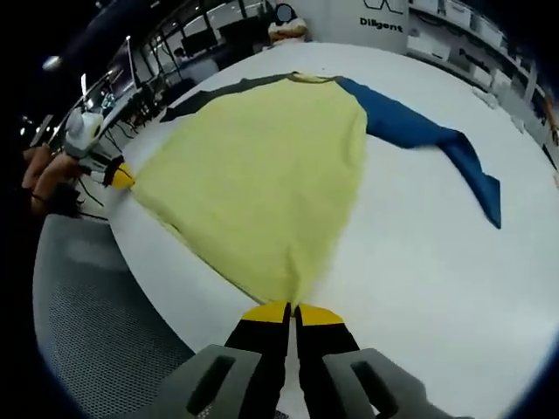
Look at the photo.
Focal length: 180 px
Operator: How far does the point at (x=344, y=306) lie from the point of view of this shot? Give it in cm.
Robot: 12.9 centimeters
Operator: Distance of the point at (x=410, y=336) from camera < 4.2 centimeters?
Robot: no
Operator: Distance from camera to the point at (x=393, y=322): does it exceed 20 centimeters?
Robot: no
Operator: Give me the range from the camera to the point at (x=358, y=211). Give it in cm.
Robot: 16.4 centimeters
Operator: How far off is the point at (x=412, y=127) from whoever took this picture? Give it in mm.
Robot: 198 millimeters
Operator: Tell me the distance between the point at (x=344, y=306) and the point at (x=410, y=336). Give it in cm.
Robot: 6.8 centimeters
